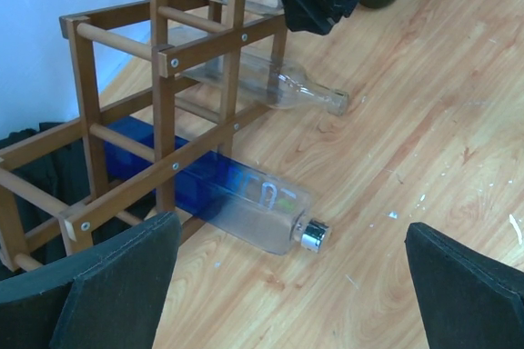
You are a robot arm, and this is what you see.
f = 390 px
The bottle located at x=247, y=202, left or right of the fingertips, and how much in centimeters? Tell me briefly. 5.4 centimetres to the left, approximately.
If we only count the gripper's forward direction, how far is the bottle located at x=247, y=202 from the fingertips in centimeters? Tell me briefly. Around 18.0 centimetres to go.
